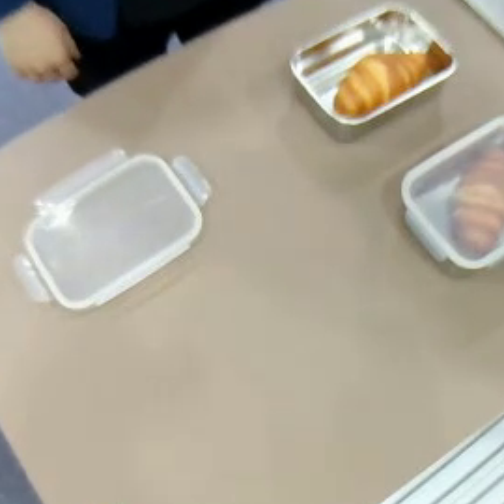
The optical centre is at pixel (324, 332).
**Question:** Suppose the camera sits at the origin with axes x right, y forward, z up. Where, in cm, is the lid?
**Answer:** (-23.6, 73.2, 12.4)

